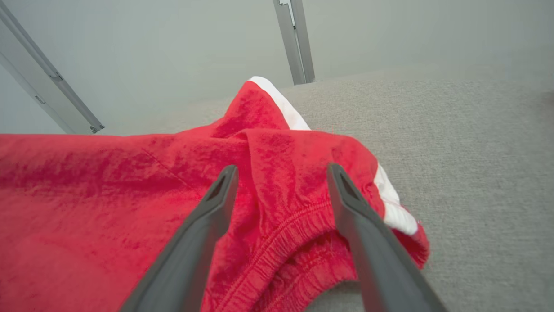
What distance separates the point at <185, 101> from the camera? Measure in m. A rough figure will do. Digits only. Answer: 0.86
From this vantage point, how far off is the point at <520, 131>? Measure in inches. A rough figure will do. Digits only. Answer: 7
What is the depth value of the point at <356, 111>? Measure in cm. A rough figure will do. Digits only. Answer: 27
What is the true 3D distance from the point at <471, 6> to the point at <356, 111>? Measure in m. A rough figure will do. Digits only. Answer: 0.55
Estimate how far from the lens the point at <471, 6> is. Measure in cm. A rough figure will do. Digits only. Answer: 52
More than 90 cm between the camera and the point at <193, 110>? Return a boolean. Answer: false
